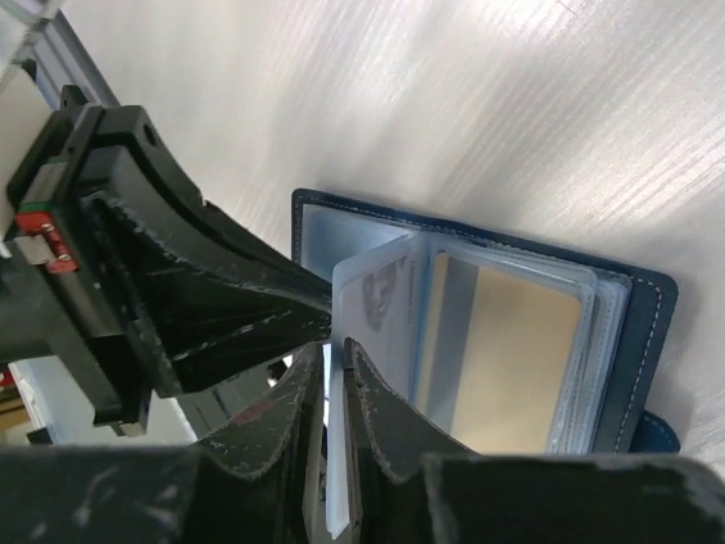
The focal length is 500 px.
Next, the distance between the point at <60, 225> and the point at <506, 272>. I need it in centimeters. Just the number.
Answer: 13.4
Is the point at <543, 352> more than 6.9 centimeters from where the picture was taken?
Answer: Yes.
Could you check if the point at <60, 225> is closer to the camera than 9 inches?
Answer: Yes.
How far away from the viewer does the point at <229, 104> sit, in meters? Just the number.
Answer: 0.266
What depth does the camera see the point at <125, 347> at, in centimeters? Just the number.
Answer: 17.5
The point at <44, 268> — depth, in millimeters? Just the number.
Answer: 137
